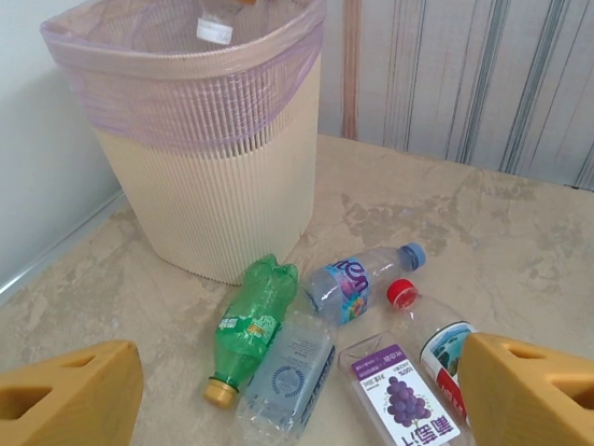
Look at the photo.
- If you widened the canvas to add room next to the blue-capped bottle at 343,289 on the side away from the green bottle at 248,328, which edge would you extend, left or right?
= right
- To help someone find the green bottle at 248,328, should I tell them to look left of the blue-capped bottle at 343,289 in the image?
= yes
